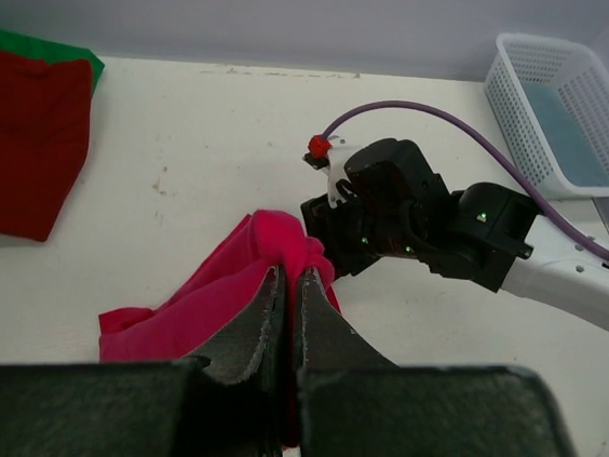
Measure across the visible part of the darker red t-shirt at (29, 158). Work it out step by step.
True size ≈ 22.8 cm
Endpoints: (29, 59), (29, 237)
Size in pixels = 237 - 59 = 178 px
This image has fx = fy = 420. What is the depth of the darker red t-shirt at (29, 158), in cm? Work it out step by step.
Distance from the camera = focal length * true size / size in pixels = 420 * 22.8 / 178 = 53.8 cm
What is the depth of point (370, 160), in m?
0.378
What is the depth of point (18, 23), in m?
0.581
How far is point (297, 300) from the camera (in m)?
0.111
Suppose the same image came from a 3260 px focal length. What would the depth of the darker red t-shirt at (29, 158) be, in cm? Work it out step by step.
Distance from the camera = focal length * true size / size in pixels = 3260 * 22.8 / 178 = 417.6 cm
